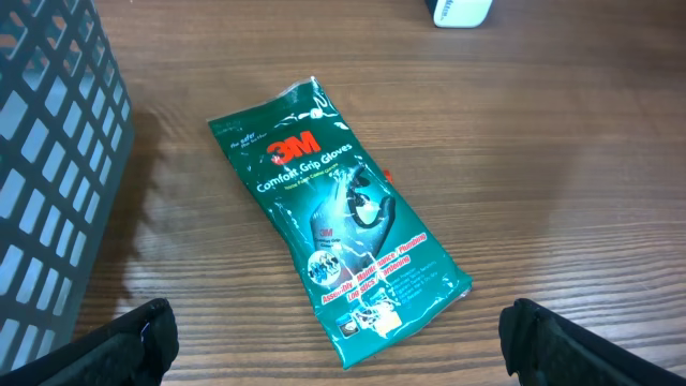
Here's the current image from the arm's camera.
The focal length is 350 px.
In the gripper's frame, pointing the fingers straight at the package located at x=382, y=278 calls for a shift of 3.5 centimeters to the right and 13.4 centimeters down.
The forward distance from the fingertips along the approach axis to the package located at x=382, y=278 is 17.8 centimeters.
